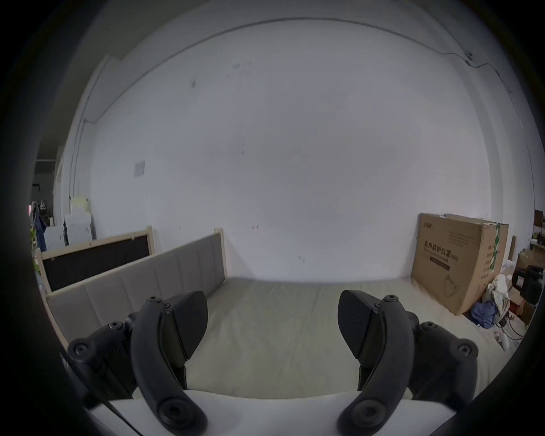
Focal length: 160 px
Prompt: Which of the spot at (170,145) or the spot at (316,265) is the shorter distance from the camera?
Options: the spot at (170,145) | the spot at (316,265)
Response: the spot at (316,265)

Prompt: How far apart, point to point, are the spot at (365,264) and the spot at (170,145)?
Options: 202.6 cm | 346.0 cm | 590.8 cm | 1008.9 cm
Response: 202.6 cm

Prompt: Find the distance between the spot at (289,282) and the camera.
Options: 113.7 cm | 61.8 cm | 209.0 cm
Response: 113.7 cm

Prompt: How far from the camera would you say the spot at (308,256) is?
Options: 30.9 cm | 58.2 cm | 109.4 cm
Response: 109.4 cm

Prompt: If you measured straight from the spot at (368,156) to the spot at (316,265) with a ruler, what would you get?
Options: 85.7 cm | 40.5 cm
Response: 85.7 cm

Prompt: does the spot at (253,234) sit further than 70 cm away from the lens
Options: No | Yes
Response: Yes

